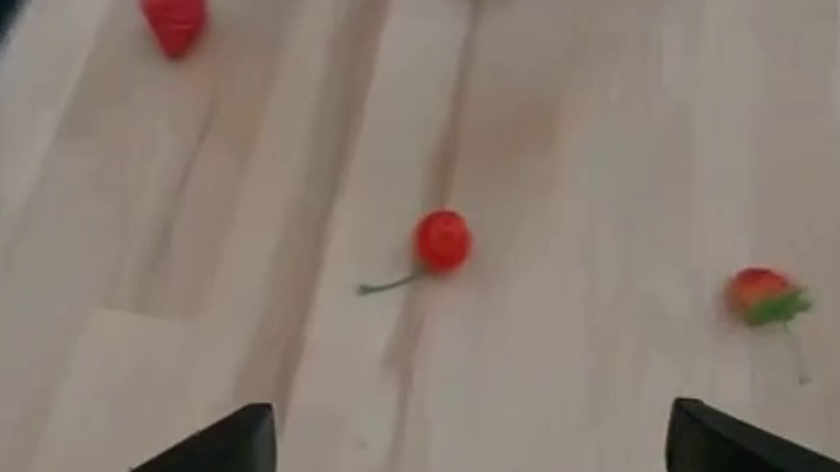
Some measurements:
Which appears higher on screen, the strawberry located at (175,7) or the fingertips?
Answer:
The strawberry located at (175,7)
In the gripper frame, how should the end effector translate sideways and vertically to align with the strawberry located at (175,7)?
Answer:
Left 11.9 centimeters; up 8.0 centimeters
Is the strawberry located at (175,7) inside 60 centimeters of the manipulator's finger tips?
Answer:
Yes
